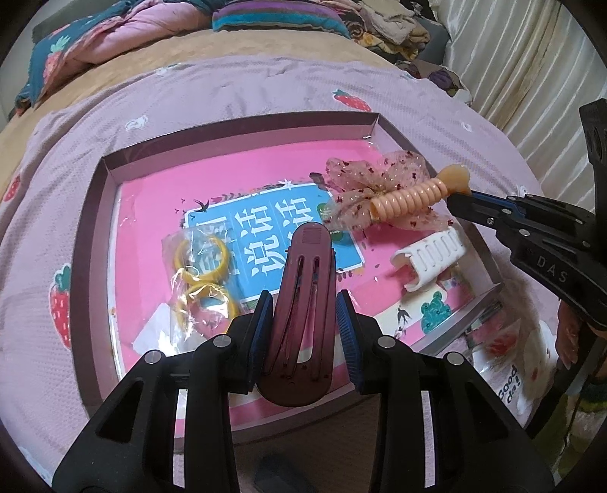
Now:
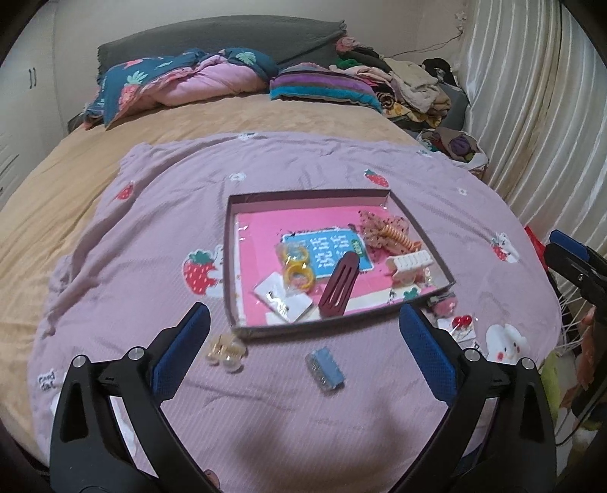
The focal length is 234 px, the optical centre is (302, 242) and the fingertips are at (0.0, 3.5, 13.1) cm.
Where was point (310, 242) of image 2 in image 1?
[236, 220]
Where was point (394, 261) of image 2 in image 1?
[410, 258]
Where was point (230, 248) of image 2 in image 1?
[95, 256]
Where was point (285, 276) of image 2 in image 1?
[179, 312]
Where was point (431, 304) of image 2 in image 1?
[470, 331]
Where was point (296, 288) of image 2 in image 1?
[203, 330]
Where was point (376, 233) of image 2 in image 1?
[363, 194]
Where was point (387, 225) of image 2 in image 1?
[383, 175]
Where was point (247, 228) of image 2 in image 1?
[130, 206]
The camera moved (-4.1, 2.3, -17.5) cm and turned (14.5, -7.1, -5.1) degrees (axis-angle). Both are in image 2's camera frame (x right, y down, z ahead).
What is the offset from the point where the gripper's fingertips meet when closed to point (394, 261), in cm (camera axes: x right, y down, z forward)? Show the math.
In image 1: (410, 258)
Lens distortion: small
With the camera's turn undone = (410, 258) rotated by (-14.5, 7.1, 5.1) degrees = (451, 336)
Parallax in y = 336 - 261 = 75 px
Pixels from centre = 336 - 242 = 94 px
Depth = (focal length * move down - pixels from centre * move ahead) / parallax = (234 * 2.3 - 94 * (-17.5)) / 75 = (538.2 - (-1645)) / 75 = 2183.2 / 75 = 29.1 cm
Right of the camera ~ 12.0 cm
Down from the camera ~ 2.6 cm
From the fingertips = (right, down, depth) - fingertips = (12.0, 2.6, 29.1) - (0.0, 3.5, 13.1) = (12.0, -0.9, 16.0) cm
Between the fingers? no
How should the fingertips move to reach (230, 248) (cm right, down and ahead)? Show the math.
In image 1: (95, 256)
Lens distortion: too large to triangulate
Depth by eye ~ 31.2 cm
Right of the camera ~ -10.1 cm
Down from the camera ~ 0.9 cm
From the fingertips = (right, down, depth) - fingertips = (-10.1, 0.9, 31.2) - (0.0, 3.5, 13.1) = (-10.1, -2.6, 18.1) cm
Between the fingers? no
